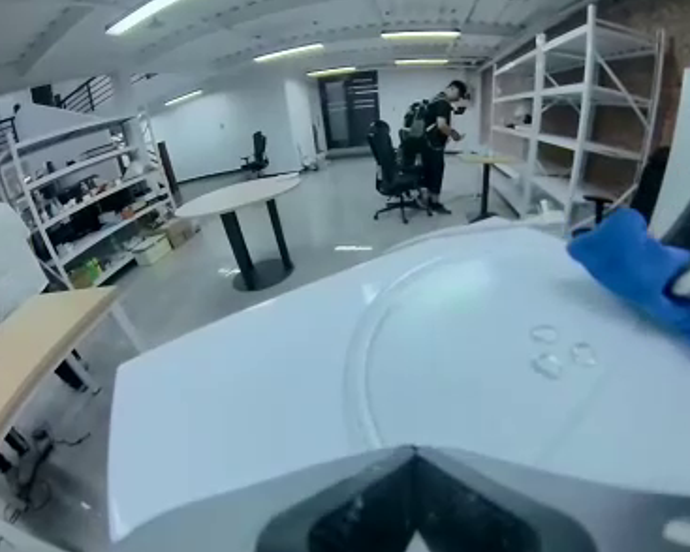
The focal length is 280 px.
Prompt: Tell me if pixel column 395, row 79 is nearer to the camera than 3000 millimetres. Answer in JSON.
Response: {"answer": false}

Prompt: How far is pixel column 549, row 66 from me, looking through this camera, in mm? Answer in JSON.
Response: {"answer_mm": 2232}

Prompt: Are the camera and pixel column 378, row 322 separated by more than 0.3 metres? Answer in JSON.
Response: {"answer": false}

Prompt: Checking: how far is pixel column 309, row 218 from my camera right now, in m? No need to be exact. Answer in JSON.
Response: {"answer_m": 3.60}

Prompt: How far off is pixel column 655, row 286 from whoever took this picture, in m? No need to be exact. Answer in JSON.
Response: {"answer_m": 0.11}

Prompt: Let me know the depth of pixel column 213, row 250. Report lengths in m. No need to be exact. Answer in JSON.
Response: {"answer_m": 3.28}

